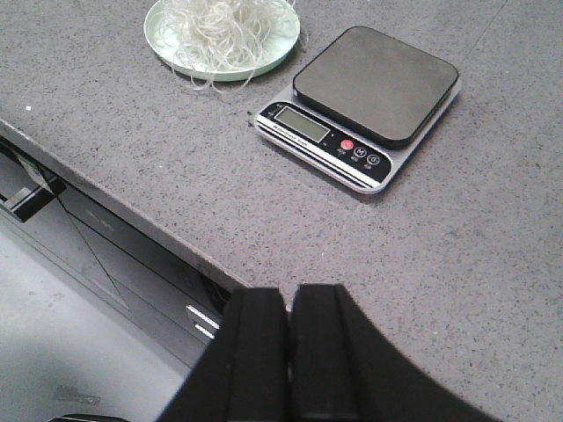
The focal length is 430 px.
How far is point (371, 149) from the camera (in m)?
0.41
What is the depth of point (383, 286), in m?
0.36
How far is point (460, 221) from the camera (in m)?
0.40
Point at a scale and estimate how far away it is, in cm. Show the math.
Position in the image: (354, 113)
Edges: (309, 63), (416, 146)
Size in pixels = √((416 - 309)² + (146 - 63)²) = 135 px
True size ≈ 14.2 cm
Depth = focal length · true size / size in pixels = 430 · 14.2 / 135 = 45.2 cm
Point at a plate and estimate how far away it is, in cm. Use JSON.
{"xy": [280, 41], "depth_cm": 51.8}
